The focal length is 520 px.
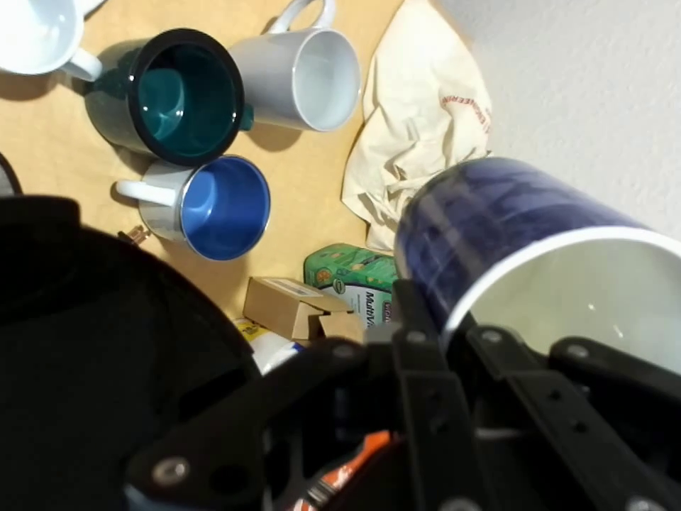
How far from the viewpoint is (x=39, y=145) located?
0.430m

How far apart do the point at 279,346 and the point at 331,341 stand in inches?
19.96

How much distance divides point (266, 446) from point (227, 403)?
0.012 meters

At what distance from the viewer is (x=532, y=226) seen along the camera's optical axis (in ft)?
0.450

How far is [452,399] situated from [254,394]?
39mm

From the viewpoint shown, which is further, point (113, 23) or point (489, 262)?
point (113, 23)

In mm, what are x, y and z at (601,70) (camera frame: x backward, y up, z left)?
(-803, 281, -396)

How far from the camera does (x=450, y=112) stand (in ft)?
2.623

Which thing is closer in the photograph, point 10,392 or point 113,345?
point 10,392

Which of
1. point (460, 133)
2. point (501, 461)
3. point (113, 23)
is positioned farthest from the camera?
point (460, 133)

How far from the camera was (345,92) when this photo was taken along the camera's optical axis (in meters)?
0.546

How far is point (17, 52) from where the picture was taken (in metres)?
0.349

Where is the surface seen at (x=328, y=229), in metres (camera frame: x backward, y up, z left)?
(-0.765, 0.038, 0.018)

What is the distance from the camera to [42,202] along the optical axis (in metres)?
0.147

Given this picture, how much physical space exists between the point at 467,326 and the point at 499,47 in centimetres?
88.9

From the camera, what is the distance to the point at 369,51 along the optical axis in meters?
0.725

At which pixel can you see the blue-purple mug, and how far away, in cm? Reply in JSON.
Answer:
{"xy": [494, 221], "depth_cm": 14.7}

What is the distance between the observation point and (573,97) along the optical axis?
32.67 inches
